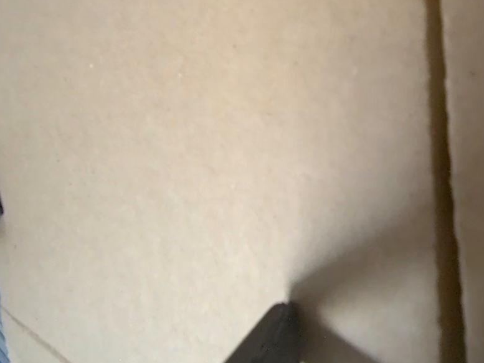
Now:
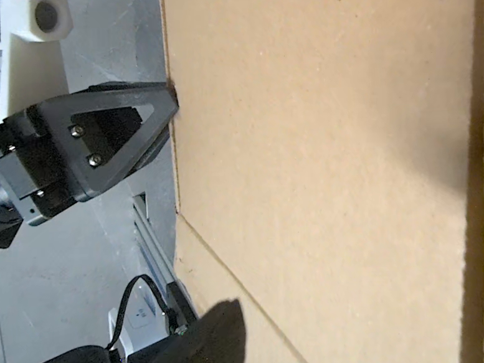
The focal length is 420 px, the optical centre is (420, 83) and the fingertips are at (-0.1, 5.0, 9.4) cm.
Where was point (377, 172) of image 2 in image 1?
[289, 213]
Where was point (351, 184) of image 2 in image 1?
[252, 235]
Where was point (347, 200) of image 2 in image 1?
[248, 258]
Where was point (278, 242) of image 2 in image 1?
[152, 328]
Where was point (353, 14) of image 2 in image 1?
out of view
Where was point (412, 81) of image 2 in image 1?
[330, 71]
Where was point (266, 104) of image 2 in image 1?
[109, 138]
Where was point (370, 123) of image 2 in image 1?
[270, 143]
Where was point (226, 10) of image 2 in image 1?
[31, 11]
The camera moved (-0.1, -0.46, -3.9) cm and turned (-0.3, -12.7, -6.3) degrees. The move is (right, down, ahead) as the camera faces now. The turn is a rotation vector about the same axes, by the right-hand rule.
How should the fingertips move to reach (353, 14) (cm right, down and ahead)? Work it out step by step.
Same point in image 1: out of view, so can't triangulate
Estimated depth: about 14.0 cm
Right of the camera = (x - centre x) * depth / focal length = (353 - 420) * 14.0 / 420 = -2.2 cm
Down from the camera = (y - centre y) * depth / focal length = (14 - 83) * 14.0 / 420 = -2.3 cm
From the fingertips = (right, down, depth) - fingertips = (-2.2, -2.3, 14.0) - (-0.1, 5.0, 9.4) = (-2.1, -7.3, 4.6) cm
Between the fingers? no
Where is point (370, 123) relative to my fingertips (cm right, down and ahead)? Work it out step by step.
Same point in image 1: (270, 143)
Lens distortion: small
Corrected for the turn = (270, 143) rotated by (0.3, 12.7, 6.3) degrees = (364, 127)
Disparity in x = 364 - 370 = -6 px, too small to triangulate
Estimated depth: about 13.9 cm
Right of the camera = (x - centre x) * depth / focal length = (370 - 420) * 13.9 / 420 = -1.7 cm
Down from the camera = (y - centre y) * depth / focal length = (123 - 83) * 13.9 / 420 = 1.3 cm
From the fingertips = (right, down, depth) - fingertips = (-1.7, 1.3, 13.9) - (-0.1, 5.0, 9.4) = (-1.6, -3.7, 4.5) cm
Between the fingers? no
